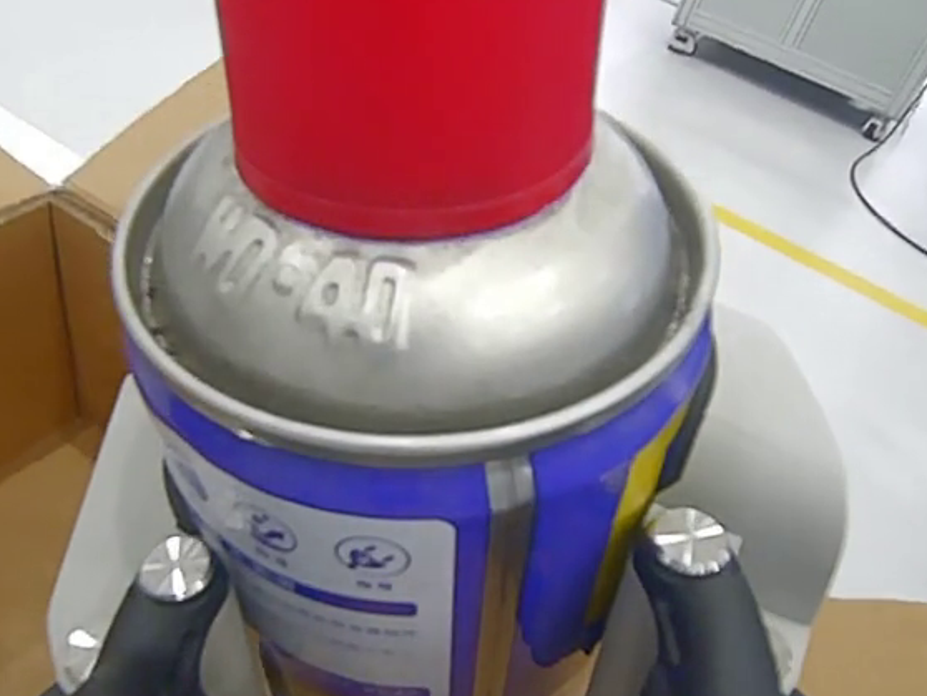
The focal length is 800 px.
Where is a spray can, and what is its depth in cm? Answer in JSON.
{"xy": [416, 301], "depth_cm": 7.1}
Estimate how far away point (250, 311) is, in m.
0.074
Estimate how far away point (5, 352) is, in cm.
38.0
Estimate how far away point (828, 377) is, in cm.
172.3
